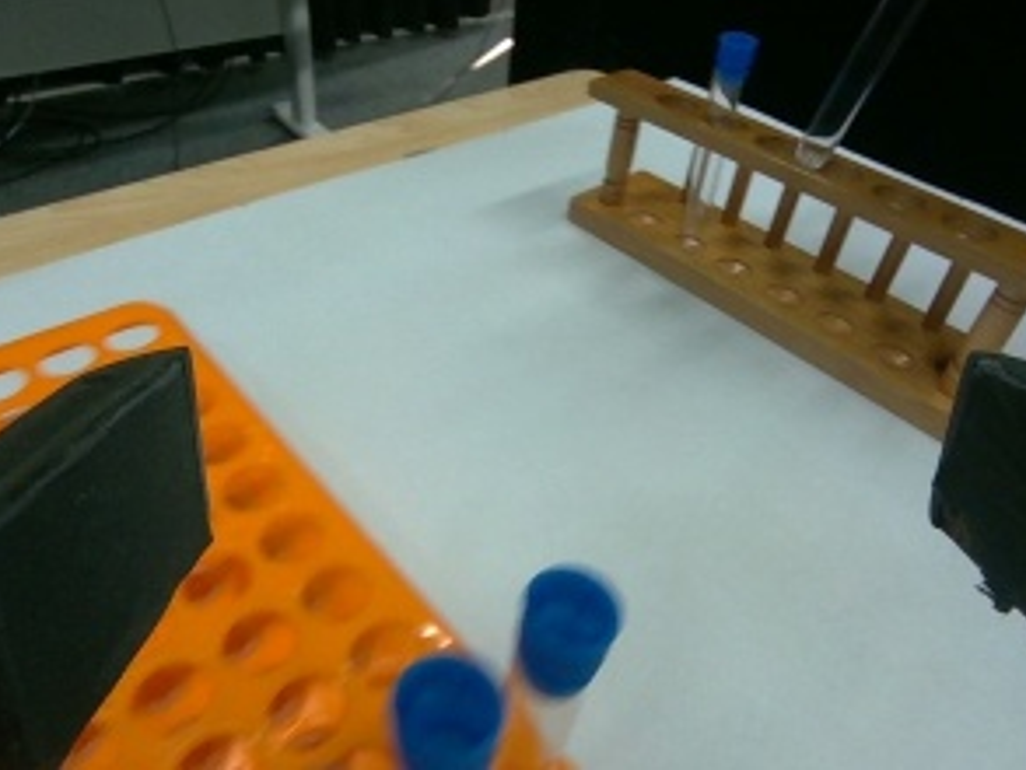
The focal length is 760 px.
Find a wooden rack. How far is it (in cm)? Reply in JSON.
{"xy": [887, 344], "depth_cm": 36.0}
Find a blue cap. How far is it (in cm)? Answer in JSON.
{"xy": [572, 610], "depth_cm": 12.2}
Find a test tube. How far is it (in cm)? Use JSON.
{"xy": [737, 50], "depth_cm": 34.1}
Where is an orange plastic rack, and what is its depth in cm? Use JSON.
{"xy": [253, 691], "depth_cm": 17.9}
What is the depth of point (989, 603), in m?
0.271
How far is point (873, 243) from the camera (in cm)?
46.3
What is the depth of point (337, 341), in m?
0.354
